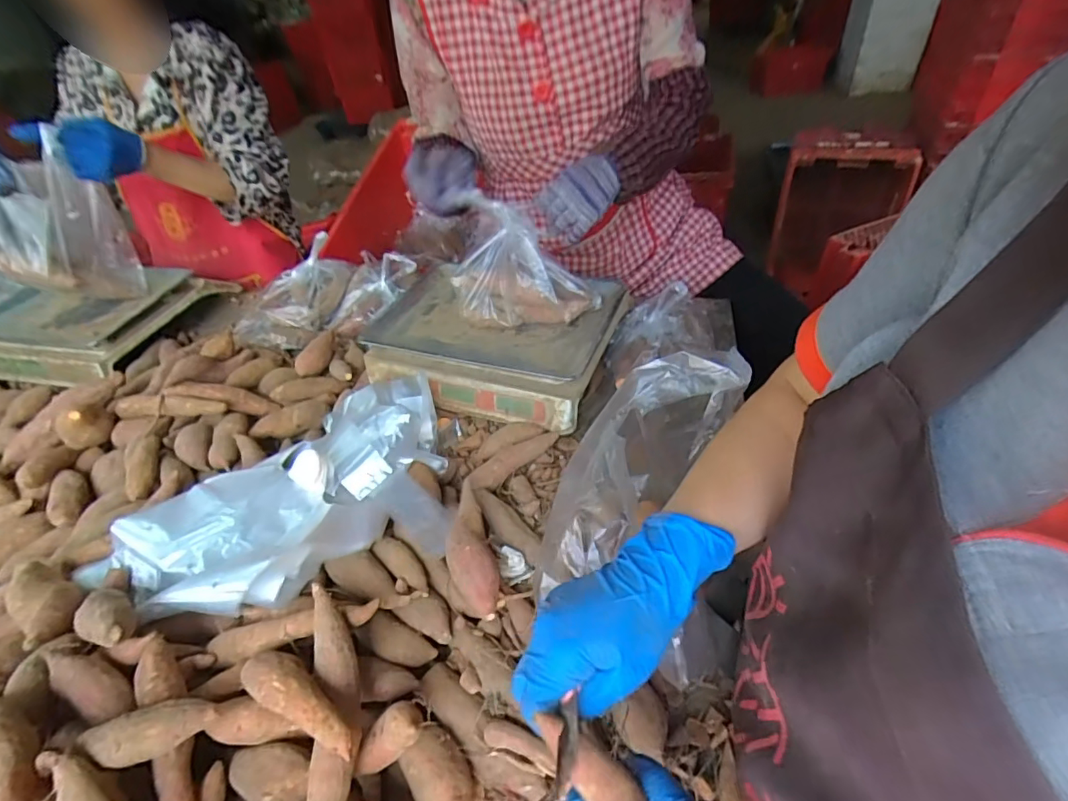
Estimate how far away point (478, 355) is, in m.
0.721
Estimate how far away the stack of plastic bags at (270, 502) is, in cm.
53.0
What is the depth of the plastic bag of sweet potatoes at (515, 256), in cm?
71.9
